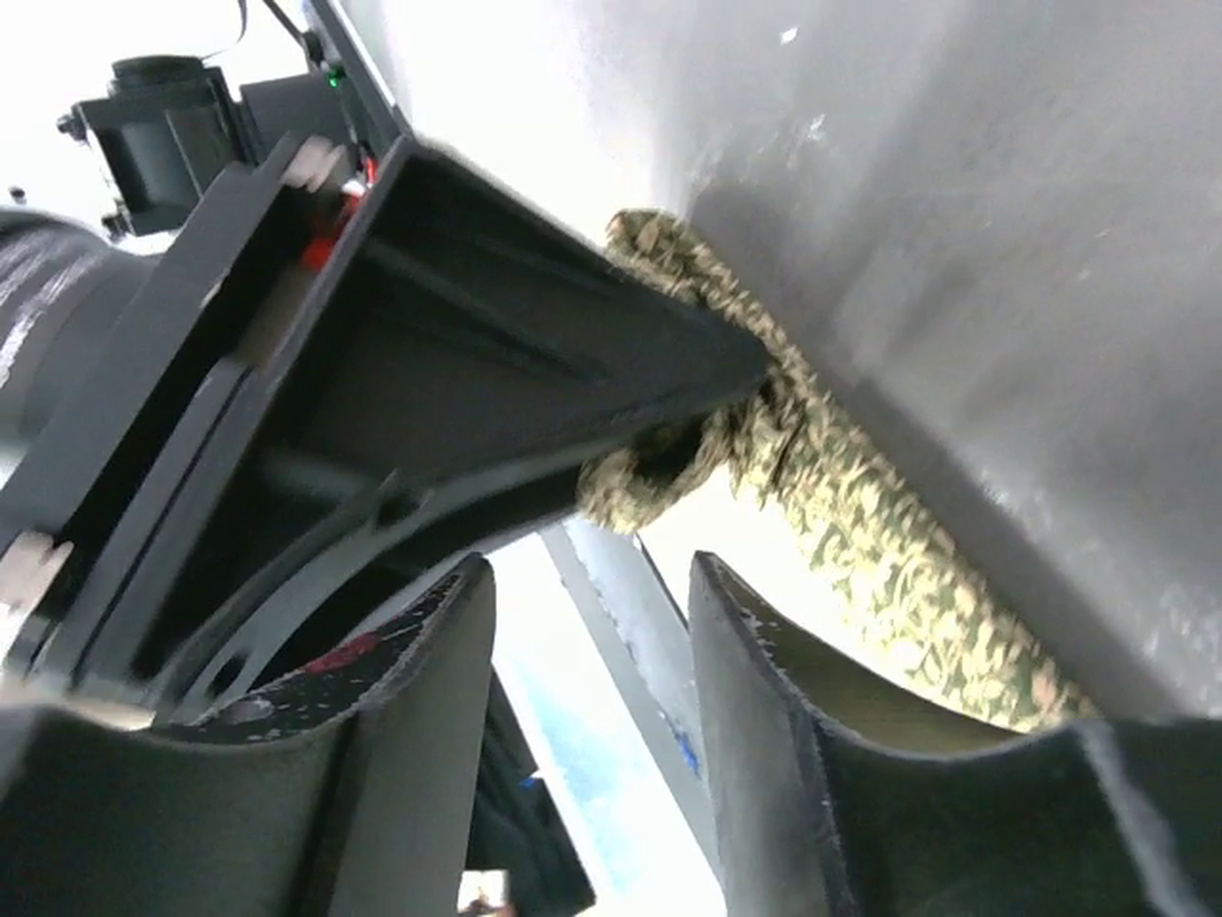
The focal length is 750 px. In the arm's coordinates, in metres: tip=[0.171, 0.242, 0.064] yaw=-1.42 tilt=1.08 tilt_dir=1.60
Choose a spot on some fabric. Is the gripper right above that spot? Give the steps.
Fabric: at (909, 593)
Spot straight below the gripper: (790, 483)
Gap right in the image ≈ 0.037 m
Gap up in the image ≈ 0.003 m
Image right, in the arm's axes = (cos(yaw), sin(yaw)) = (cos(-1.42), sin(-1.42)) = (0.150, -0.989)
Image up, in the arm's axes = (-sin(yaw), cos(yaw)) = (0.989, 0.150)
Move = gap right * image right + gap up * image up = 0.037 * (0.150, -0.989) + 0.003 * (0.989, 0.150) = (0.009, -0.036) m
New position = tip + move = (0.171, 0.242) + (0.009, -0.036) = (0.180, 0.206) m
Distance to move = sqrt(0.009^2 + (-0.036)^2) = 0.037 m
Lined up (within 0.02 m)? 0.037 >= 0.02, so no
